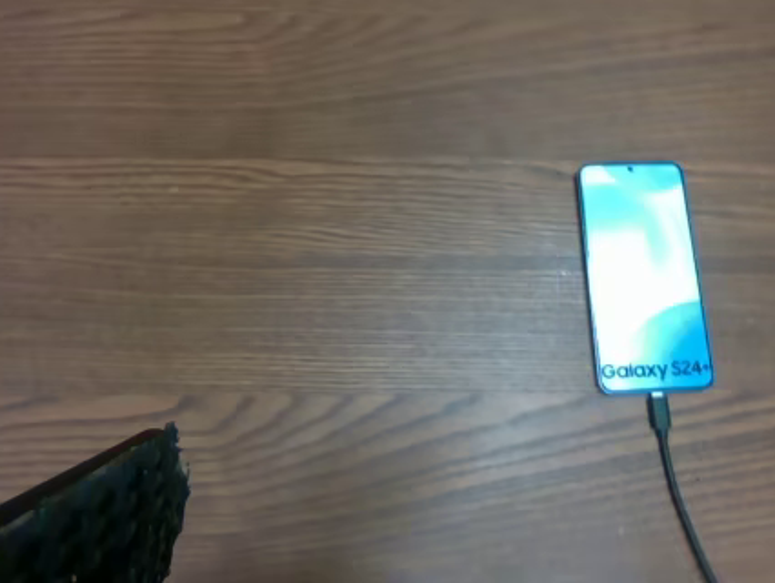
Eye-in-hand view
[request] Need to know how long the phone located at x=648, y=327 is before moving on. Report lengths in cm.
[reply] 15.6
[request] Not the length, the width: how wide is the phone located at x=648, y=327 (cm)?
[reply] 7.6
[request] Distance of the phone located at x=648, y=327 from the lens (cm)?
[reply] 38.6
